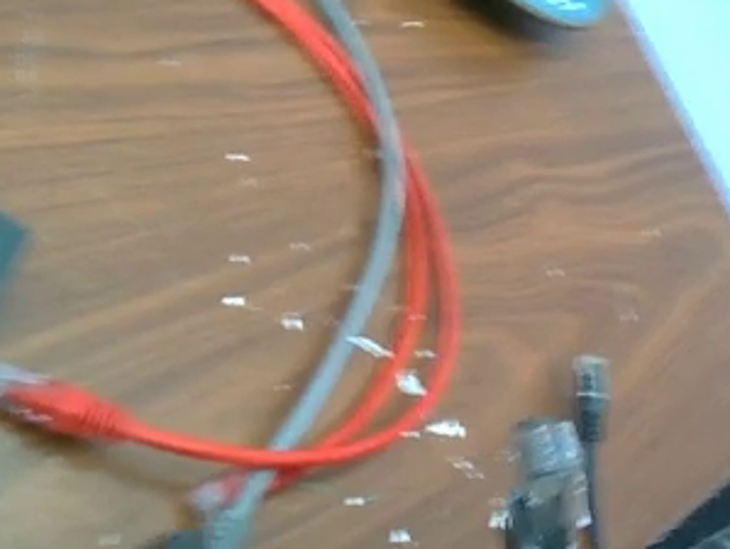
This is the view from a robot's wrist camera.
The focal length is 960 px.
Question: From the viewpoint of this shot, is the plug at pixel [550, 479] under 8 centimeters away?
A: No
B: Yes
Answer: A

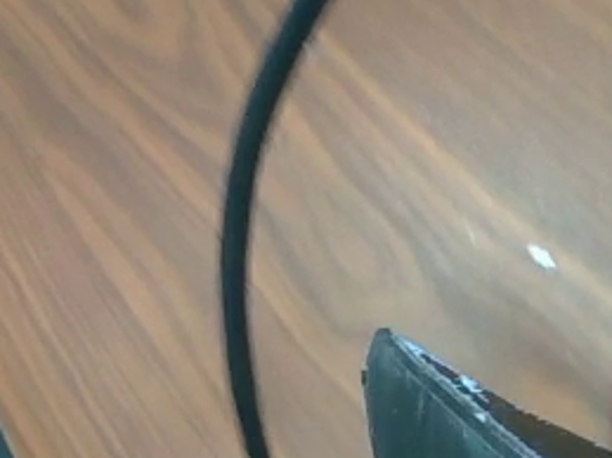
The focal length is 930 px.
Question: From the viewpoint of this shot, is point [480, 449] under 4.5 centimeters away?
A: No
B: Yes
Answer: A

